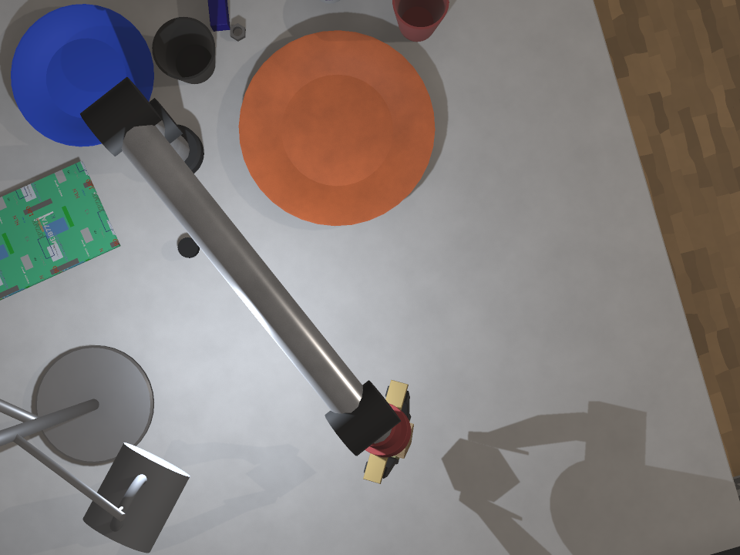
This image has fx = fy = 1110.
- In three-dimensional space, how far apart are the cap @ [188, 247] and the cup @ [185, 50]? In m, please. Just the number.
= 0.26
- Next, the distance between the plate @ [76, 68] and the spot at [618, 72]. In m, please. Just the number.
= 1.10
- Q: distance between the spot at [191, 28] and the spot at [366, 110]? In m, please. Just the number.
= 0.25
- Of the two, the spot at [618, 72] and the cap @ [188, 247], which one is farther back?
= spot at [618, 72]
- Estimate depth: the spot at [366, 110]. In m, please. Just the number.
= 1.47
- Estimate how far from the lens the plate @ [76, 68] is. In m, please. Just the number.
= 1.47
